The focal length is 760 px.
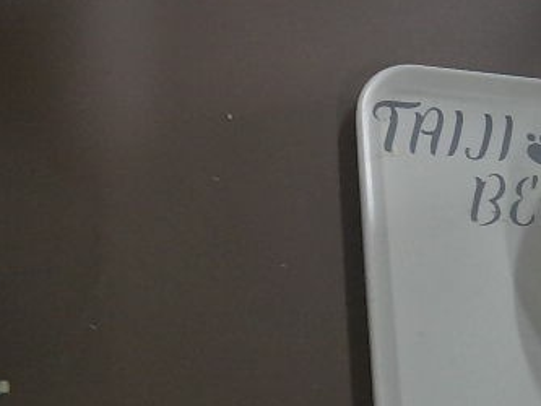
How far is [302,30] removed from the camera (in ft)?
1.378

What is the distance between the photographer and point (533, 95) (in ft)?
1.391

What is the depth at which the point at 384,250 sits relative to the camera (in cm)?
37.1

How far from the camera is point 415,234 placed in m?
0.378

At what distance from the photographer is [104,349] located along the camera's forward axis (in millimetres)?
334

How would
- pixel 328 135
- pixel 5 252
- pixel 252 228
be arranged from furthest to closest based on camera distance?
pixel 328 135, pixel 252 228, pixel 5 252

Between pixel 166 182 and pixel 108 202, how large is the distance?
2.9cm

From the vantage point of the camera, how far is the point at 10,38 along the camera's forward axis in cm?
39.0

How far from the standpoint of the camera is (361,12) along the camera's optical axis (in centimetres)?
43.1

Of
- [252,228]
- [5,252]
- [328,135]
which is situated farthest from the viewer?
[328,135]

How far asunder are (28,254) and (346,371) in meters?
0.154

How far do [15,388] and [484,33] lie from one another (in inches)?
12.42

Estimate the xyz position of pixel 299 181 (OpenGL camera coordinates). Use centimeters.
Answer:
(1.5, 1.1, -38.2)

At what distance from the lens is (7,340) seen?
1.081 ft

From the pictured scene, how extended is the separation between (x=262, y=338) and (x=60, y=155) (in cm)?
13.0

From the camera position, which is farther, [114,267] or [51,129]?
[51,129]

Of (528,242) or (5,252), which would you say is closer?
(5,252)

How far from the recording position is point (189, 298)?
34.9 centimetres

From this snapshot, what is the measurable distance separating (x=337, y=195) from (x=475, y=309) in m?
0.089

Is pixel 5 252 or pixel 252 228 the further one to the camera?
pixel 252 228

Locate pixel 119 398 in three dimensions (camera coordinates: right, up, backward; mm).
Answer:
(-65, -85, -326)

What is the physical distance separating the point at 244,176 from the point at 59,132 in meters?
0.091

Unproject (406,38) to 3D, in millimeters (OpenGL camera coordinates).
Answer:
(77, 93, -429)
